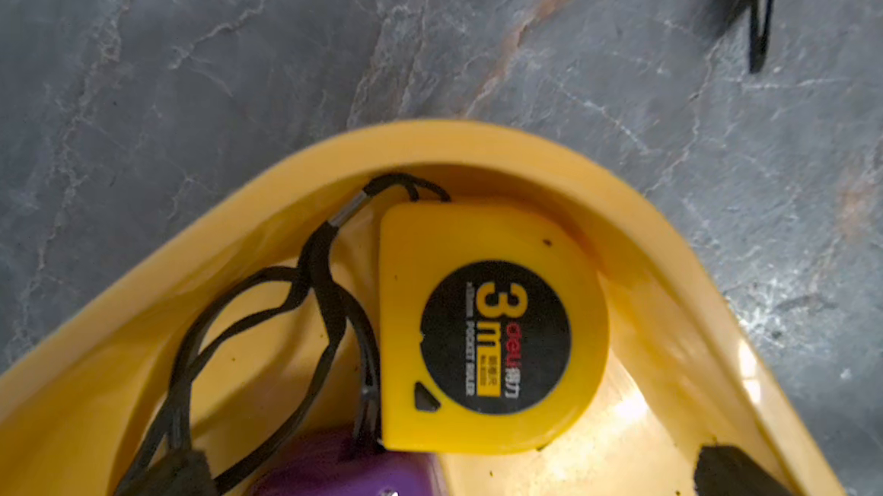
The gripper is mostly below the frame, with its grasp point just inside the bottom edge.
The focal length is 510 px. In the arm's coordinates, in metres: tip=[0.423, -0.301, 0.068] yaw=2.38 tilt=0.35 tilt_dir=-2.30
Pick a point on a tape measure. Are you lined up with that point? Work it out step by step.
Tape measure: at (495, 317)
Spot straight below the gripper: (441, 404)
Gap right in the image ≈ 0.013 m
Gap up in the image ≈ 0.020 m
Image right, in the arm's axes = (cos(yaw), sin(yaw)) = (cos(2.38), sin(2.38)) = (-0.724, 0.690)
Image up, in the arm's axes = (-sin(yaw), cos(yaw)) = (-0.690, -0.724)
Move = gap right × image right + gap up × image up = 0.013 × (-0.724, 0.690) + 0.020 × (-0.690, -0.724) = (-0.023, -0.006) m
New position = tip + move = (0.423, -0.301) + (-0.023, -0.006) = (0.400, -0.307) m
Length of the move = √((-0.023)² + (-0.006)²) = 0.024 m
Lined up (within 0.02 m)? 0.024 ≥ 0.02, so no
